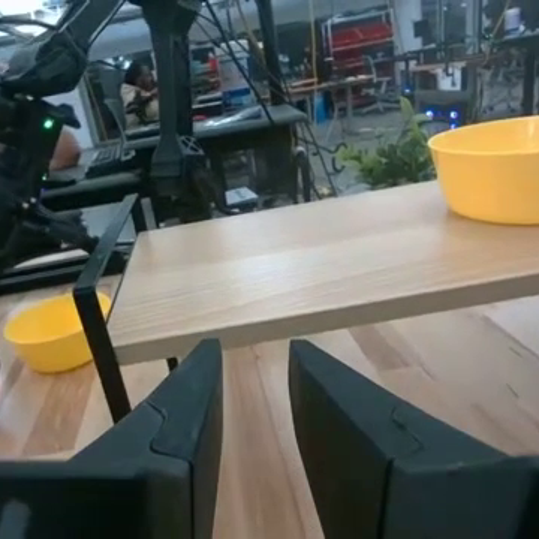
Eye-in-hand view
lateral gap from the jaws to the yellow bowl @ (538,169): right: 16.9 centimeters
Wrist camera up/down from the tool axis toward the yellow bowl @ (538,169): up
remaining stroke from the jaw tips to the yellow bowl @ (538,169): 17.1 centimeters
